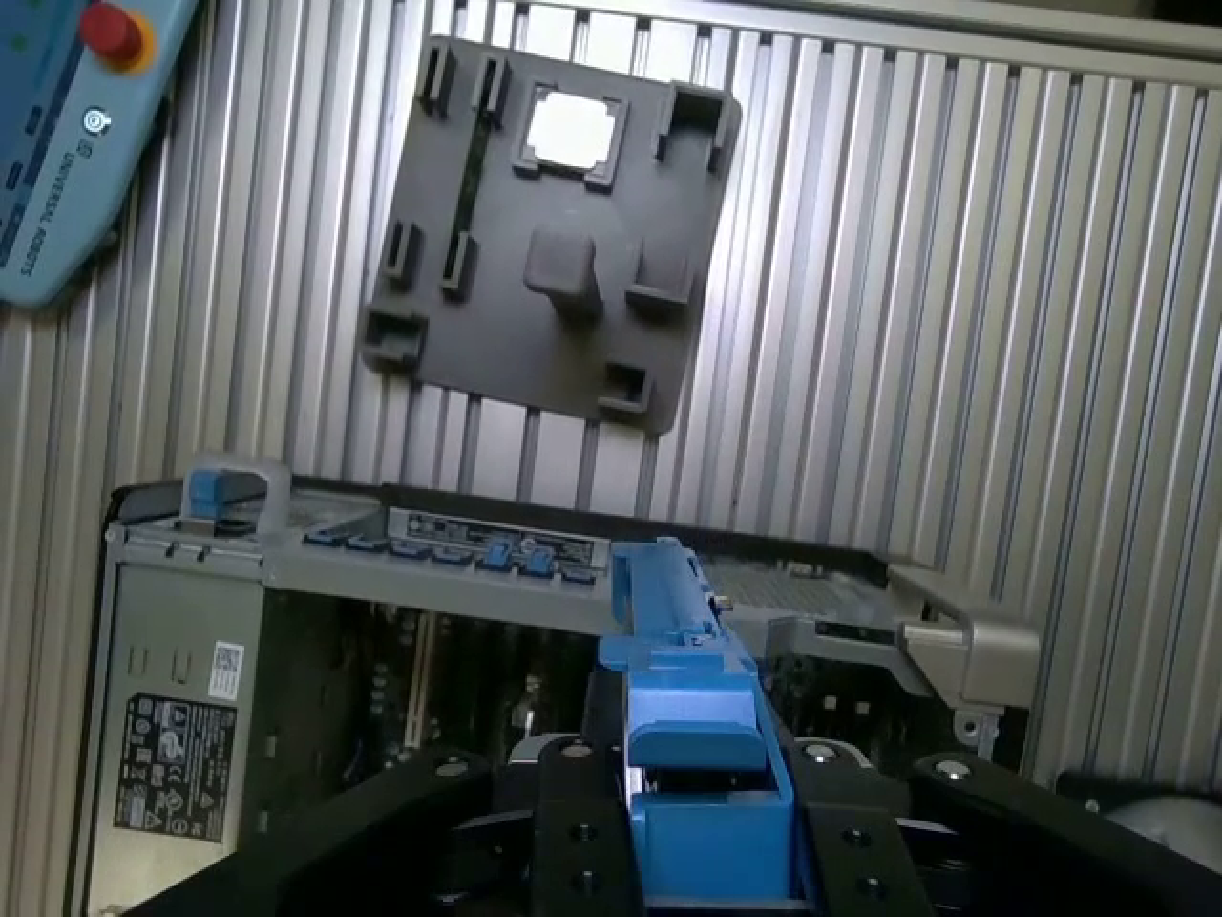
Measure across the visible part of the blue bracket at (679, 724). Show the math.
Real size ≈ 2.3 cm
Opposite edges: (627, 735), (768, 708)
Size in pixels = √((768 − 627)² + (735 − 708)²) = 144 px
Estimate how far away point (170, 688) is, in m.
0.336
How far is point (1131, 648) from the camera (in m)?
0.499
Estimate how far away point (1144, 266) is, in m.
0.489
